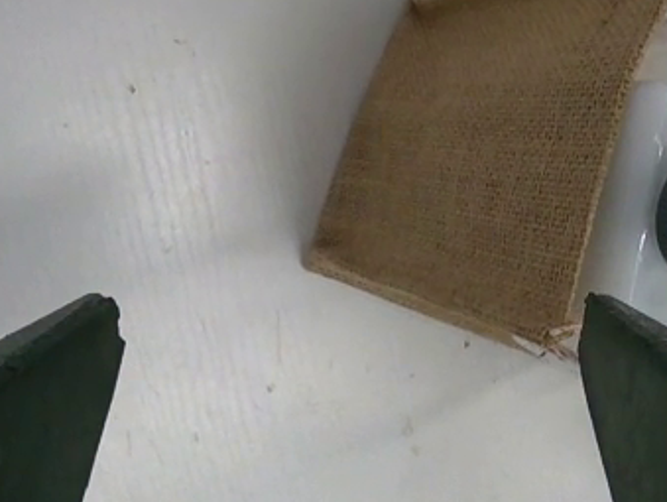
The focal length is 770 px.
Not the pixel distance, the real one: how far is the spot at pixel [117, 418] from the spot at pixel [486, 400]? 0.194 meters
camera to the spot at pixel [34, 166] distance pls 0.292 meters
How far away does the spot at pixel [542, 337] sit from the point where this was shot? 0.220 meters
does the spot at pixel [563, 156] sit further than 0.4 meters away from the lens No
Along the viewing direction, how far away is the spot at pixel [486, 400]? 0.413 meters
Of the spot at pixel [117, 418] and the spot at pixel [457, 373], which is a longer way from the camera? The spot at pixel [457, 373]
